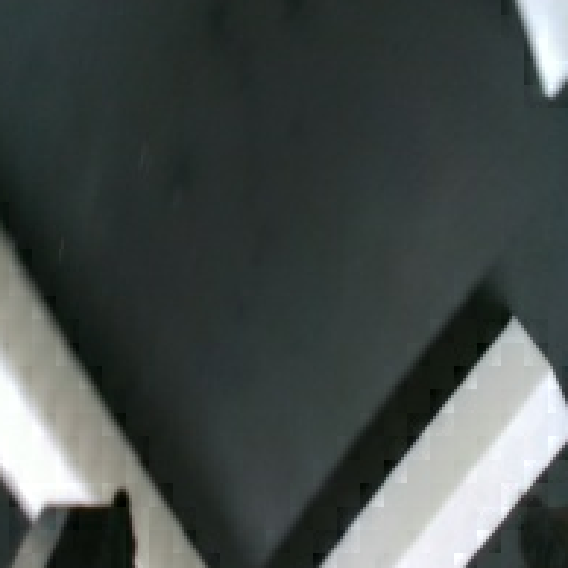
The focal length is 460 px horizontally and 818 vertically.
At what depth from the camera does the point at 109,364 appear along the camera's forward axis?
0.665 ft

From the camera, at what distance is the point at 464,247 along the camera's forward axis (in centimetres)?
19.7

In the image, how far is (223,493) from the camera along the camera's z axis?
216 millimetres

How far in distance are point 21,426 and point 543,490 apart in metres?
0.23

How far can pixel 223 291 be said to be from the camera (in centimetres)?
19.8

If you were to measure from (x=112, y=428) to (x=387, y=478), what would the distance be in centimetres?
12.4

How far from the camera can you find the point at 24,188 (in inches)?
7.38

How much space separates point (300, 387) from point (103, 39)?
0.11 metres

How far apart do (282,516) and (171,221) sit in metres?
0.09

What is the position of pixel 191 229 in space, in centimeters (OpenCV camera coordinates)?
(-3.8, -1.3, 19.2)

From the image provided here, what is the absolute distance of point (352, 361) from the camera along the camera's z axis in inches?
8.10

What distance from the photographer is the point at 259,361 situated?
0.20 m

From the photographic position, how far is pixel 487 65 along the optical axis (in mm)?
183

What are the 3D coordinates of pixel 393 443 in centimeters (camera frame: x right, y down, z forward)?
(5.1, 4.2, 21.4)

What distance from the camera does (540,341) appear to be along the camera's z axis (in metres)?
0.21

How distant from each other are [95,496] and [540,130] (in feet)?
0.64

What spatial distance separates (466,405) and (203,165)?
0.13m

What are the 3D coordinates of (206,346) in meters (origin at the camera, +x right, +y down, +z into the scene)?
(-0.034, 0.015, 0.202)
